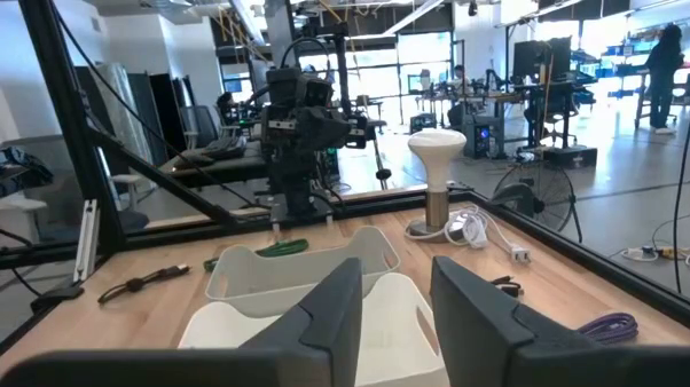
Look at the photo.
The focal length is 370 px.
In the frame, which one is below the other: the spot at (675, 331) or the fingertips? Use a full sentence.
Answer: The spot at (675, 331) appears below the fingertips in the frame.
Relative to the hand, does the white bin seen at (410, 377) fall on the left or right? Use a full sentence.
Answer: In this image, the white bin seen at (410, 377) sits on the gripper's right.
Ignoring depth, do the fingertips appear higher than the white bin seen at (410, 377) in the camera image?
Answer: Yes.
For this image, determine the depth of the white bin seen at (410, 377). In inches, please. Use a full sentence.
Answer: In this image, the depth of the white bin seen at (410, 377) is roughly 9.1 inches.
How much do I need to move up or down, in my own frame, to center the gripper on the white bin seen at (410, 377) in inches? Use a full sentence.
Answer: To bring the jaws onto the white bin seen at (410, 377) vertically in the wrist view, the gripper should travel 4.9 inches down.
